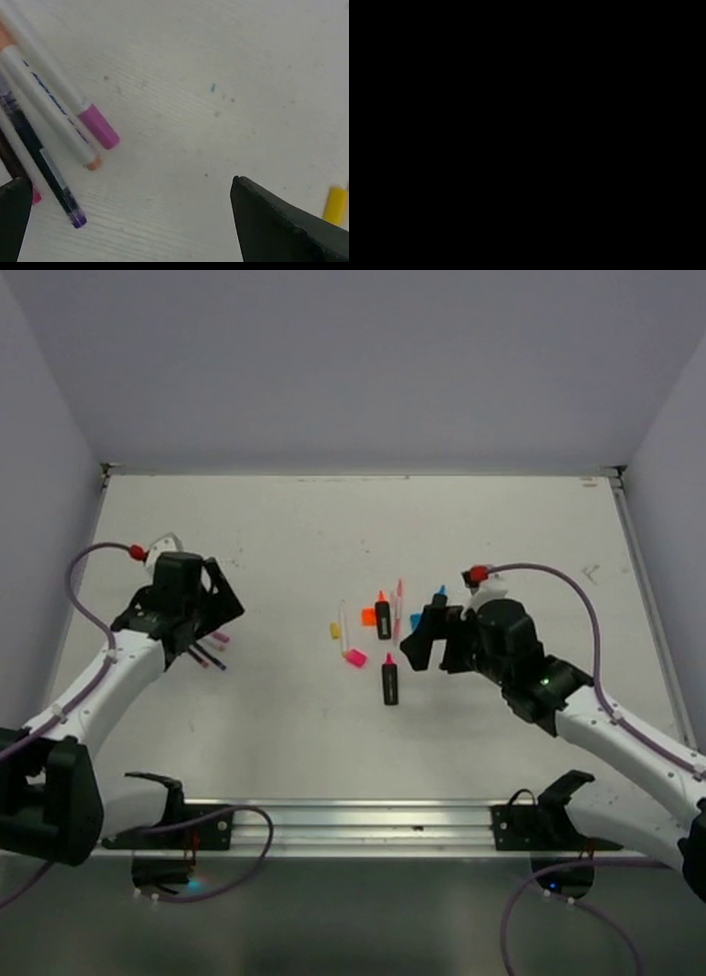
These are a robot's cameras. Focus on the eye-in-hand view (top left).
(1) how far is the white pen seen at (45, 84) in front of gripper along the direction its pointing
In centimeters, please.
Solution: roughly 8.8 cm
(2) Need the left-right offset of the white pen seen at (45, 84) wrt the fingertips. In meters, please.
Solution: left: 0.060 m
